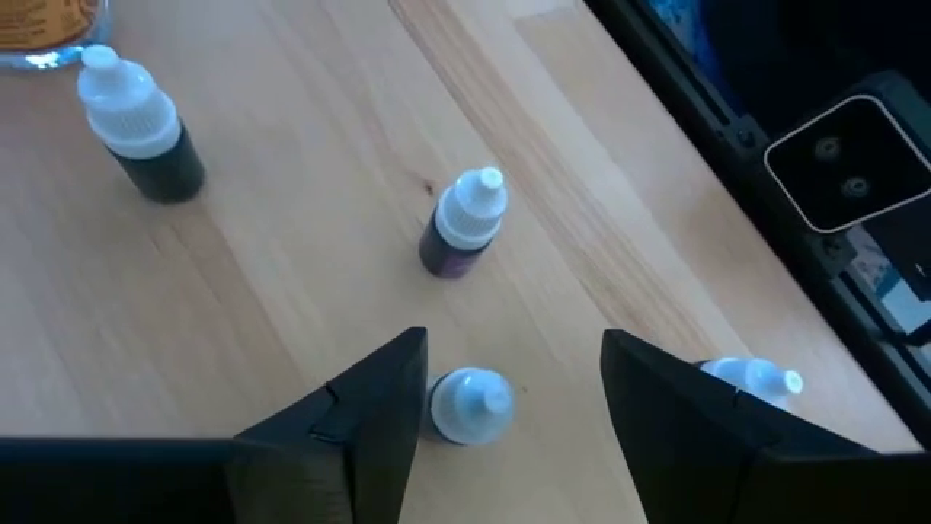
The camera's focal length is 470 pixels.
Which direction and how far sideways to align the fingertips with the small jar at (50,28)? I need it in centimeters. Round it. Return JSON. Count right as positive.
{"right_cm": -13}
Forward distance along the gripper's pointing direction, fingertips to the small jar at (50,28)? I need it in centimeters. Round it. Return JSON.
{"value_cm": 5}
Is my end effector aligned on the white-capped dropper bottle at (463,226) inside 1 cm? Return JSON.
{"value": false}
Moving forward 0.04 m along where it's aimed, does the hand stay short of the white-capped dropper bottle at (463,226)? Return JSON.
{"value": false}
